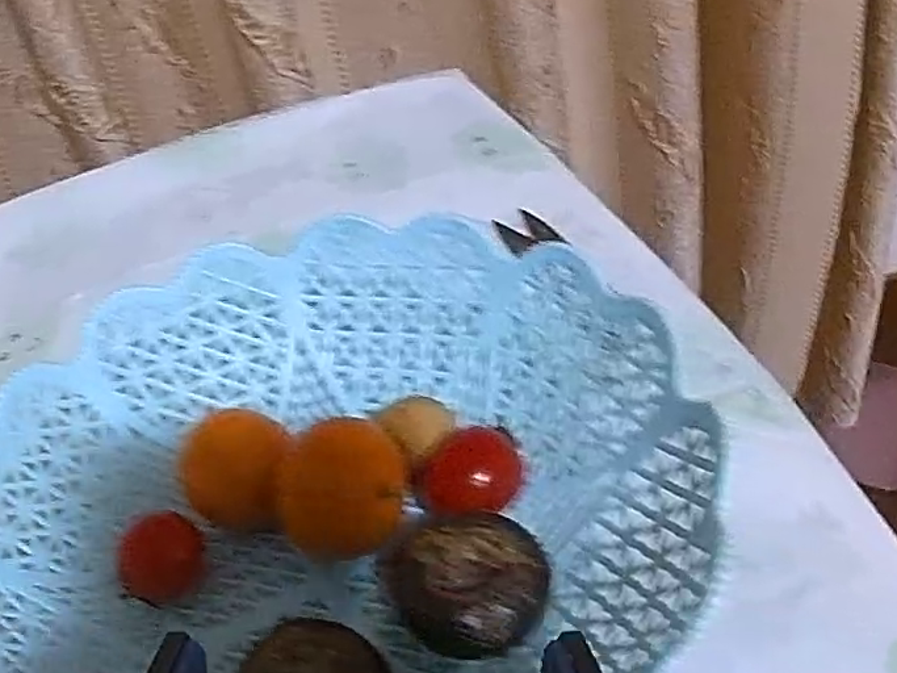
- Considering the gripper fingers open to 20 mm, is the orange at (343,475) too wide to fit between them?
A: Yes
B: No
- A
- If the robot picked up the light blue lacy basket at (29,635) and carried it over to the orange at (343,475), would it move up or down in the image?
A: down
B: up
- B
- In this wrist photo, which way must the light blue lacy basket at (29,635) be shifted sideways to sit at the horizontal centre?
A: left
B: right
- B
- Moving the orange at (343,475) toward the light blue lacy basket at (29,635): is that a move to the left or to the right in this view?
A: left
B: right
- A
